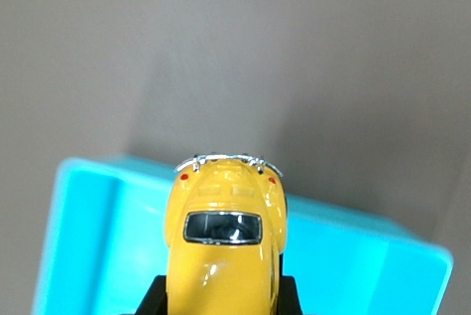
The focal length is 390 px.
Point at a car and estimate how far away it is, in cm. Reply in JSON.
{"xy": [226, 212], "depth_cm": 13.9}
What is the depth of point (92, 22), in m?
0.376
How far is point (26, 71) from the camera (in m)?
0.382
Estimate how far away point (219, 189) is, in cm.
14.4
